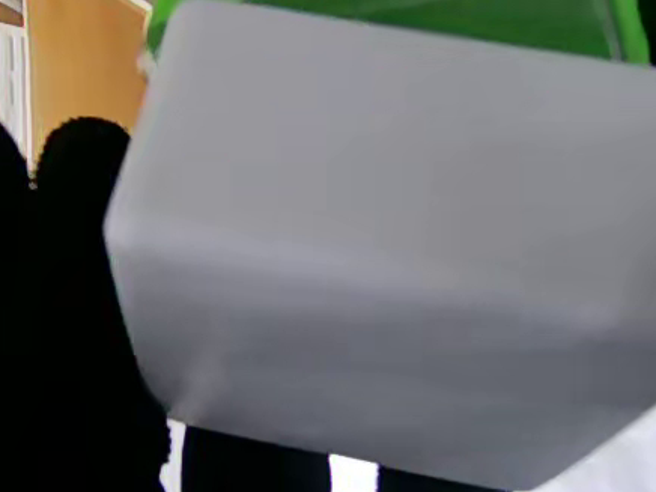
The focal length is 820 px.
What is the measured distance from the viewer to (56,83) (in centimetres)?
59.4

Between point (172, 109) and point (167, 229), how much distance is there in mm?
12

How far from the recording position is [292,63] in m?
0.079

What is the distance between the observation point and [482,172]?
0.077 m

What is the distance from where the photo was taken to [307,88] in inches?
3.09

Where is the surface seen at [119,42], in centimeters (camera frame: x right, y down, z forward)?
(-17.8, -17.3, 68.3)

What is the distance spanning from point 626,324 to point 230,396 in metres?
0.048

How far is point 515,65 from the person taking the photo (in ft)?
0.263

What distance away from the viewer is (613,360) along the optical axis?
3.14 inches

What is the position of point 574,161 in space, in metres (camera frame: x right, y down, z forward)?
(0.023, -0.008, 0.078)

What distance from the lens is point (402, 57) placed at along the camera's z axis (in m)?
0.080

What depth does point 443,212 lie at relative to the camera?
0.248 feet

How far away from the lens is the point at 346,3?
0.121 metres

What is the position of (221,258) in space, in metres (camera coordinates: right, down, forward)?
(-0.010, 0.001, 0.074)
